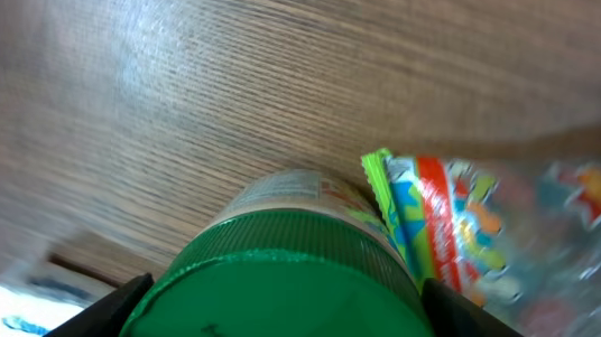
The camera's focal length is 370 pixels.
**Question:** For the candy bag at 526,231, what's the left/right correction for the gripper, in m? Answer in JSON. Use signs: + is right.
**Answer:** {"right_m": 0.073}

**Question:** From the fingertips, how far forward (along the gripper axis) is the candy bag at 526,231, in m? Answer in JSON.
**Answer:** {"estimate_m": 0.020}

